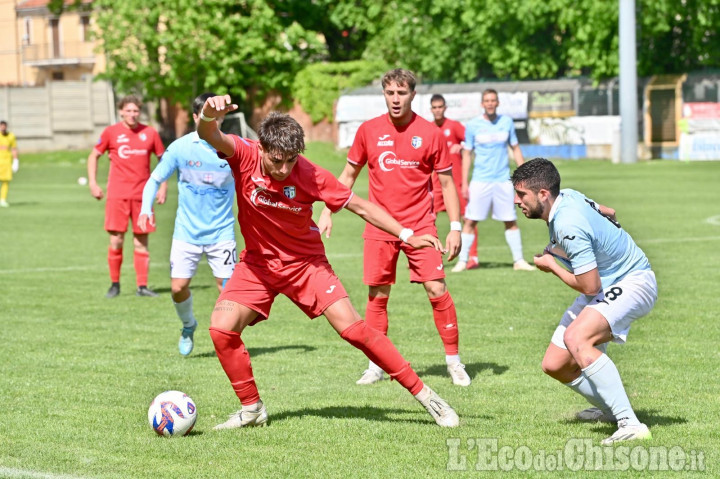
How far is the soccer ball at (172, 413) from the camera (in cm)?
1171.2
